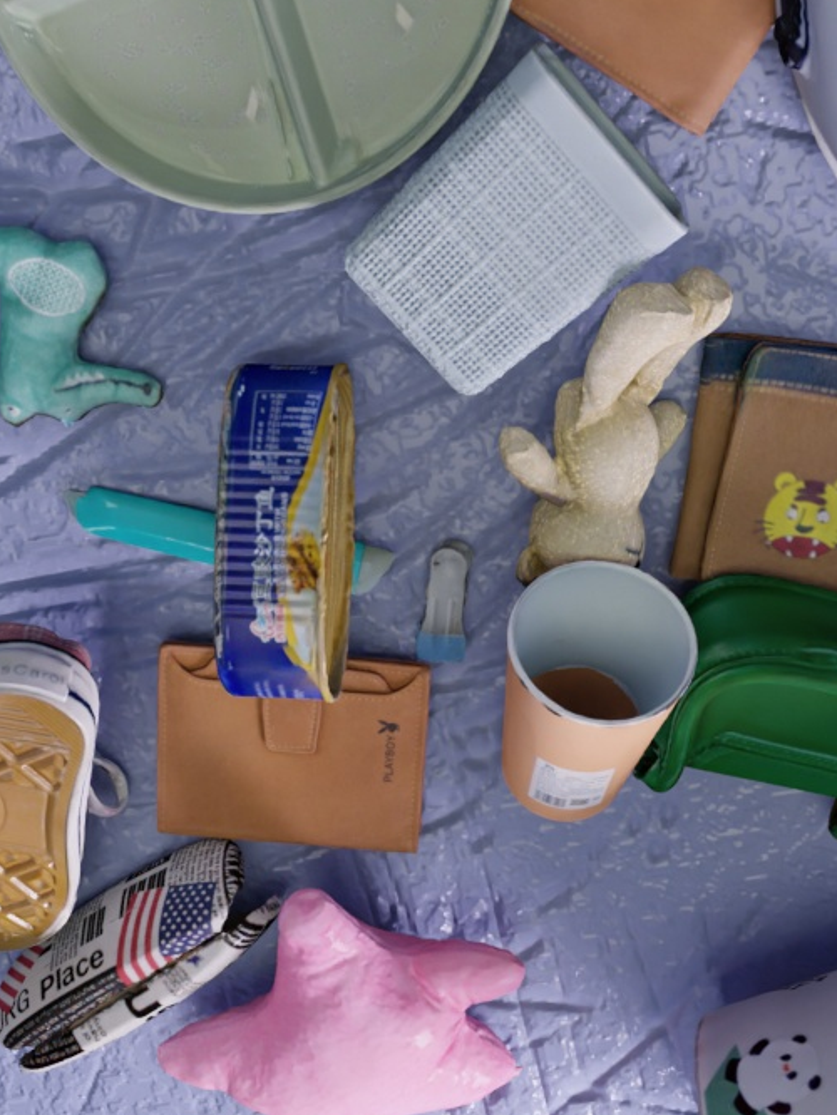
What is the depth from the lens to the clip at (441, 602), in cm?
72.0
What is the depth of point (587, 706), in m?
0.640
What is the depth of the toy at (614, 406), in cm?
64.3
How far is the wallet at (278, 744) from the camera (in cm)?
74.4
